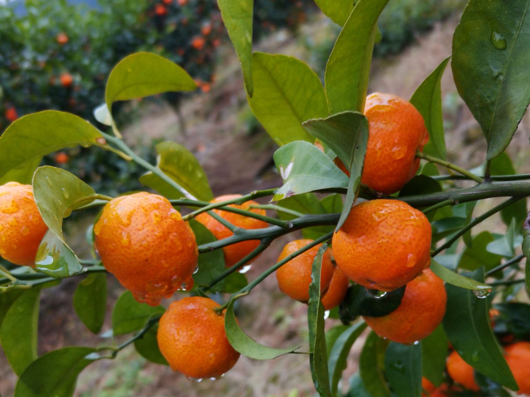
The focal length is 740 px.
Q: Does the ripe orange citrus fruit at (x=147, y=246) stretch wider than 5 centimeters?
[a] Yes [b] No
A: [b] No
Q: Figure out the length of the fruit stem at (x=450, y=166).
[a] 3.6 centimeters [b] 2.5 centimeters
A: [b] 2.5 centimeters
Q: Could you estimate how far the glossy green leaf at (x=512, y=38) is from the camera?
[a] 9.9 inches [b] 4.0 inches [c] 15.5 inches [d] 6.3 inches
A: [a] 9.9 inches
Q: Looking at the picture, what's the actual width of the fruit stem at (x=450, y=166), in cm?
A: 0.2 centimeters
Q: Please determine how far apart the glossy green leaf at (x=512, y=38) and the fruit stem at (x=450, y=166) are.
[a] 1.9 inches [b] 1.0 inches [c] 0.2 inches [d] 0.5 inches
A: [a] 1.9 inches
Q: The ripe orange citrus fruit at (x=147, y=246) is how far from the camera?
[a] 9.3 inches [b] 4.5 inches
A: [a] 9.3 inches
